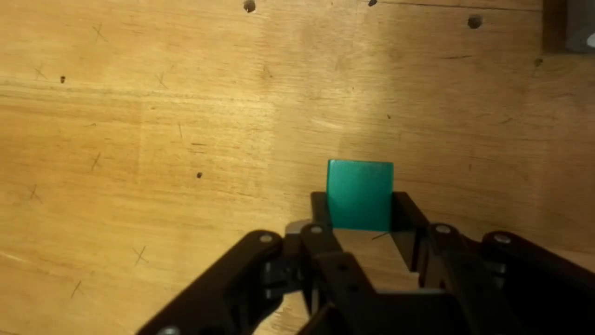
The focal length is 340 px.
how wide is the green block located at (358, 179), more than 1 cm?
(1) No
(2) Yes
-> (2)
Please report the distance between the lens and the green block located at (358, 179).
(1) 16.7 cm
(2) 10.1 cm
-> (1)
